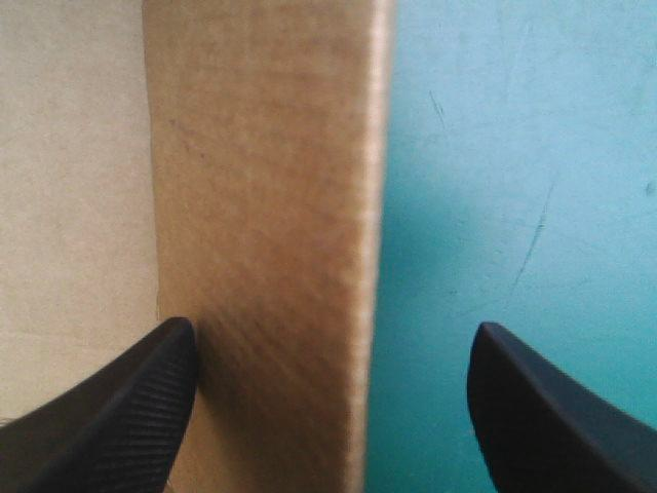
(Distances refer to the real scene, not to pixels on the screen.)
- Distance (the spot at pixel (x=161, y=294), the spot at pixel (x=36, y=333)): 6 cm
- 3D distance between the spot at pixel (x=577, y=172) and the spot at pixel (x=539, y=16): 5 cm
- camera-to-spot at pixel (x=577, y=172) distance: 17 cm
